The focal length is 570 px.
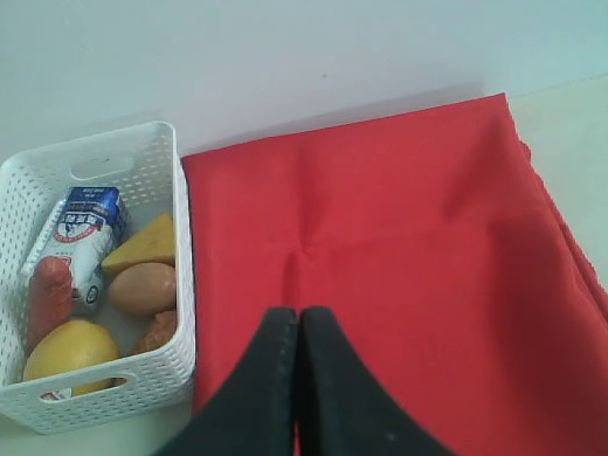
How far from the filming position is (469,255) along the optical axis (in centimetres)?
44.7

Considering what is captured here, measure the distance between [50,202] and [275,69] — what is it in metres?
0.230

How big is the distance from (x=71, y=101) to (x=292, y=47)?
0.187m

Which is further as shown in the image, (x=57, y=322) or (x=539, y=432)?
(x=57, y=322)

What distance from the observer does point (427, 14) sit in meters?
0.468

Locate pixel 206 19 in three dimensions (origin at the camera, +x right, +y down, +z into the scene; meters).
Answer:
(-0.075, -0.160, 0.432)

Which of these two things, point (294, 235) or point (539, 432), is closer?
point (539, 432)

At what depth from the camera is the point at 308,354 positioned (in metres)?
0.097

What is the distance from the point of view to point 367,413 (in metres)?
0.080

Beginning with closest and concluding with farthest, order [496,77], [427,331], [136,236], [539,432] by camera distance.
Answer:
[539,432] < [427,331] < [136,236] < [496,77]

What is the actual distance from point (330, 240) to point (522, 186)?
15.9 cm

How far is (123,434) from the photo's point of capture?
0.410 meters

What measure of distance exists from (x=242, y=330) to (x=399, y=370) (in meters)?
0.112

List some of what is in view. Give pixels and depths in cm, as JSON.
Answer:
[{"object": "cheese wedge", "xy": [145, 244], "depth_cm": 46.3}, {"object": "blue-and-white carton", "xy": [87, 225], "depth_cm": 46.6}, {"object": "lemon", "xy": [70, 349], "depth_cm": 39.1}, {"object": "egg", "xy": [140, 288], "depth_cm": 43.7}, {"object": "red cloth", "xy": [414, 271], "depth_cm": 44.5}]

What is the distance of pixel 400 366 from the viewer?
40.0 centimetres

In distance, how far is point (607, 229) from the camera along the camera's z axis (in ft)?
1.496

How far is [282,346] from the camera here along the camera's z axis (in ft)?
0.323

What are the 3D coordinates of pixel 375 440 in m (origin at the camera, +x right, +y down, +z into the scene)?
(0.009, 0.026, 0.073)
